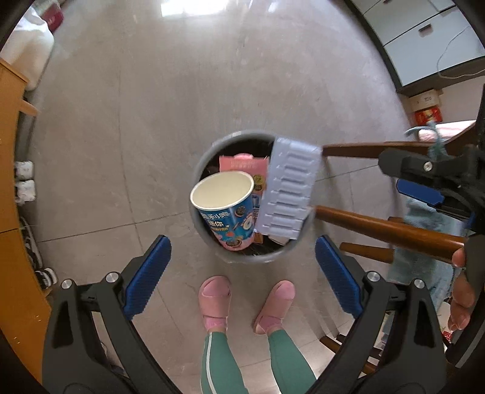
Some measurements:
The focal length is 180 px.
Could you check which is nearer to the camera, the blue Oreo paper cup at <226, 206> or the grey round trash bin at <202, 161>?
Looks like the blue Oreo paper cup.
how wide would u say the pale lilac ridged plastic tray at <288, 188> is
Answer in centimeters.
Maybe 7 centimeters.
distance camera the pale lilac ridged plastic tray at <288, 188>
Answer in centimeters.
Approximately 28 centimeters.
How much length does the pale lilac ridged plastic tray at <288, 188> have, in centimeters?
Estimated 16 centimeters.
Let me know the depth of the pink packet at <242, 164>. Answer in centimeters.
Looks like 29 centimeters.
